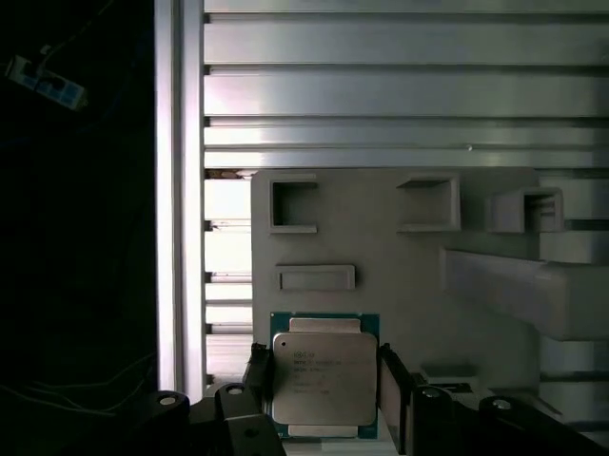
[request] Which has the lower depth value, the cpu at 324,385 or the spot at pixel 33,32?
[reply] The cpu at 324,385.
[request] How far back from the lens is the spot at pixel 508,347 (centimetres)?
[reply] 28 centimetres.
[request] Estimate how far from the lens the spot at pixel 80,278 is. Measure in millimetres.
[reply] 1110 millimetres.
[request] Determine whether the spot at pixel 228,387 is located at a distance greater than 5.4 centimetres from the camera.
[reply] Yep.
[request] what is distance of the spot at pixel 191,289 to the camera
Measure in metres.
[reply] 0.29 metres.
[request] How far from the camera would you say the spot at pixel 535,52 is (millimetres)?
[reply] 284 millimetres.
